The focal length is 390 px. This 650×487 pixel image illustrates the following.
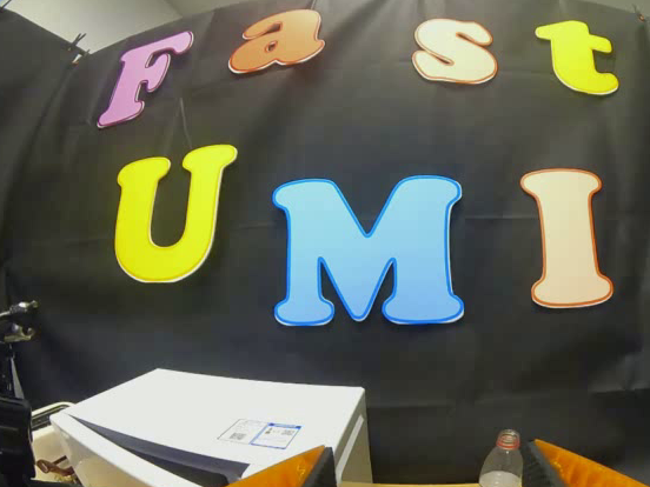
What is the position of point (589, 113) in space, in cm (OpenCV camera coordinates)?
(51.3, -33.5, 59.3)

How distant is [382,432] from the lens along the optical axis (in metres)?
0.583

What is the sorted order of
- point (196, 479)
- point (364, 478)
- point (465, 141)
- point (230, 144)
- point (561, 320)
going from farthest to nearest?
point (230, 144)
point (465, 141)
point (561, 320)
point (364, 478)
point (196, 479)

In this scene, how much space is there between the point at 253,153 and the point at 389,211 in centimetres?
30.0

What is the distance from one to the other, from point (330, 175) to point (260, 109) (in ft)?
0.777

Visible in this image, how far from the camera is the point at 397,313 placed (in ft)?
2.021

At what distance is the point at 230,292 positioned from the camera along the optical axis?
0.687m

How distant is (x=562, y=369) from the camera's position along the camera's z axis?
528mm

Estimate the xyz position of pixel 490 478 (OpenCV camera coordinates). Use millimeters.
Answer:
(199, 347, 363)

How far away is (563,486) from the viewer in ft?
0.258

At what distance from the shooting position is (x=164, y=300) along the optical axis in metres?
0.713

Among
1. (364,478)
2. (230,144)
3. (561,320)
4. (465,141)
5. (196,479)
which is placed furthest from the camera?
(230,144)

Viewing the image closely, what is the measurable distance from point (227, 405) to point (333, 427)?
168 mm

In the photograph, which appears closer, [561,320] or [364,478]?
[364,478]

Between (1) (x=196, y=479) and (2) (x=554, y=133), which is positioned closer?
(1) (x=196, y=479)

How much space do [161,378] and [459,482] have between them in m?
0.590

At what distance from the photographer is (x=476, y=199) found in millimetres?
621

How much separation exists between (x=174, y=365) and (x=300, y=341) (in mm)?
286

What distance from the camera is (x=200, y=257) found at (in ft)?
2.312

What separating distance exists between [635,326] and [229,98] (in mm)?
981

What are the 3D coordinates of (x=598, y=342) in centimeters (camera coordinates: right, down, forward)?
(48.4, 19.4, 51.7)

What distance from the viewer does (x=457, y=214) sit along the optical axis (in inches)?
24.54

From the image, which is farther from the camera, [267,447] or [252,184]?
[252,184]
